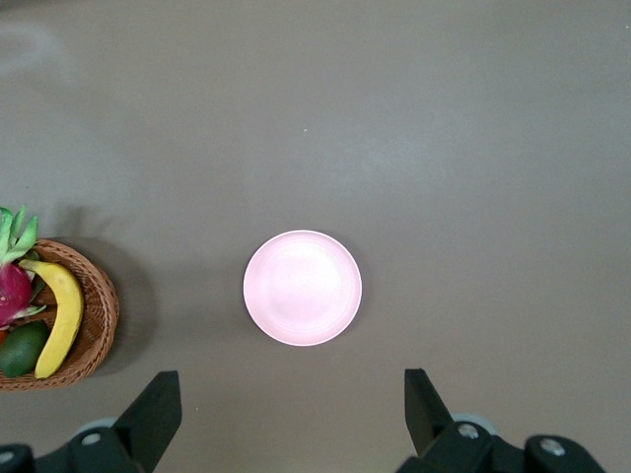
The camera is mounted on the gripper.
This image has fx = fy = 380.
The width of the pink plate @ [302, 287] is 20.0cm.
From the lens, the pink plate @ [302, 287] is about 65.7cm away.
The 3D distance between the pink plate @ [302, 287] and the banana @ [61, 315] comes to 38.9cm.
